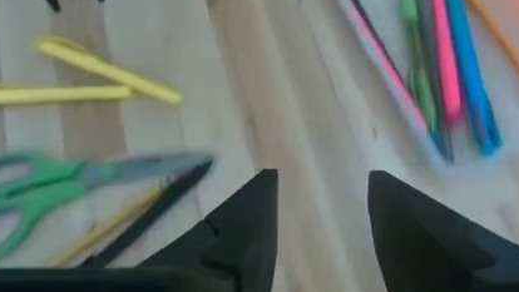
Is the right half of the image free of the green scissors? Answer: yes
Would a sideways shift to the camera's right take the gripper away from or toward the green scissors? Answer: away from
